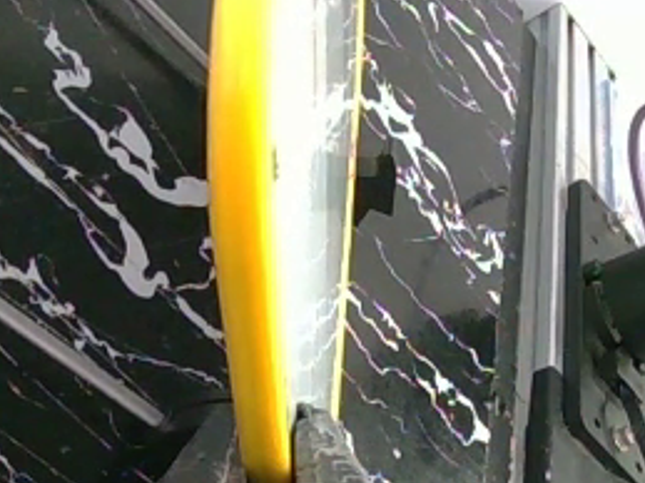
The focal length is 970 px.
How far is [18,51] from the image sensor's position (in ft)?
0.994

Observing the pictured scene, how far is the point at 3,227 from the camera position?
26.8cm

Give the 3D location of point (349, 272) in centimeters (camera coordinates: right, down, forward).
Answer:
(1.1, 1.3, 39.0)

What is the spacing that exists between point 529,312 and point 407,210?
102mm

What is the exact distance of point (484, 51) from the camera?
0.612 metres

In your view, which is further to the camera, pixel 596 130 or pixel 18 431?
pixel 596 130

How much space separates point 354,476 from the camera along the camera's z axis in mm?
112

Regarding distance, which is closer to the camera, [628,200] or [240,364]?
[240,364]

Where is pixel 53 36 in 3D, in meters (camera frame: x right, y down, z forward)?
(-0.088, -0.067, 0.318)

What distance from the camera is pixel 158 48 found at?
1.173 ft

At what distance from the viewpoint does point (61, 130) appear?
0.990ft

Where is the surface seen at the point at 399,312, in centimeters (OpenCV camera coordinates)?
(3.2, 3.0, 40.6)

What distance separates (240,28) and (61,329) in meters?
0.199

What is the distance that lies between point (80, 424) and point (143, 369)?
3.1cm

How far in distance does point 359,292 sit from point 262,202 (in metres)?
0.302

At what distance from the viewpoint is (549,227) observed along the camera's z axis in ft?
1.823

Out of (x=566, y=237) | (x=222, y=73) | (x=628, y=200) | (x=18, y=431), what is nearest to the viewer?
(x=222, y=73)

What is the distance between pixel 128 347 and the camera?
28.4 centimetres

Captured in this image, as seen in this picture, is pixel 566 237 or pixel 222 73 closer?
pixel 222 73

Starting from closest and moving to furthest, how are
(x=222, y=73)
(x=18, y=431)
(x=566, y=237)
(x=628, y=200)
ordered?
1. (x=222, y=73)
2. (x=18, y=431)
3. (x=566, y=237)
4. (x=628, y=200)

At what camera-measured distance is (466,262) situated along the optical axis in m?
0.471

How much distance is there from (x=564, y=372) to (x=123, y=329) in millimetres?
272

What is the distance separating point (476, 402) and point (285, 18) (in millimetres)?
351
